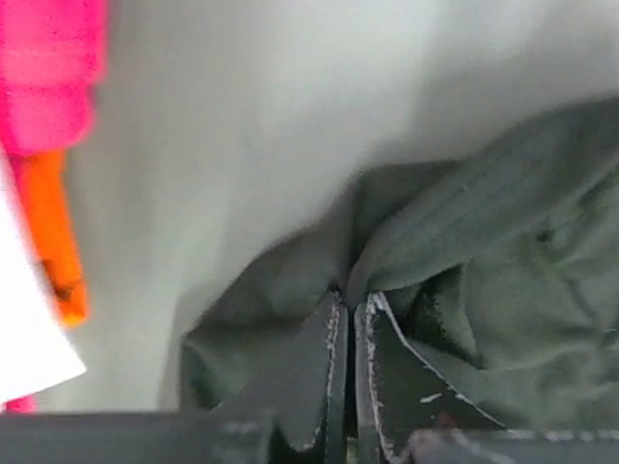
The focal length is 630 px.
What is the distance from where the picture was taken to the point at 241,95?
0.16 meters

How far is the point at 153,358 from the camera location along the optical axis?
0.19 m

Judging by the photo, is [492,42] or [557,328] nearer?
[492,42]

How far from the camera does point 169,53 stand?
0.519ft

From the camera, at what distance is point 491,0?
0.506 ft

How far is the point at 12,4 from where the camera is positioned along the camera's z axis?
0.419 feet

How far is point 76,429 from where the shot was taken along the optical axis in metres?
0.04

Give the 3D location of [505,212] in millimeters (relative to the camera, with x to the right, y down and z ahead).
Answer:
(51, -5, 159)

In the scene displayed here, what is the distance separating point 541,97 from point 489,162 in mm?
26

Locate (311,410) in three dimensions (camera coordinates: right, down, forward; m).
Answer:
(0.000, 0.023, 0.080)

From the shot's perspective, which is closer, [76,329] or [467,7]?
[467,7]

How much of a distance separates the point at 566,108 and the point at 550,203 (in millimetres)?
25

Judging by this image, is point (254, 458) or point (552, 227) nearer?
point (254, 458)

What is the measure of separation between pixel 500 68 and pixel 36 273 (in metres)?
0.12

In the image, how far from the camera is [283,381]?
0.09 meters

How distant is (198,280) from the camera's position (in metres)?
0.18

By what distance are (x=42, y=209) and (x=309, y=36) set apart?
0.08 metres
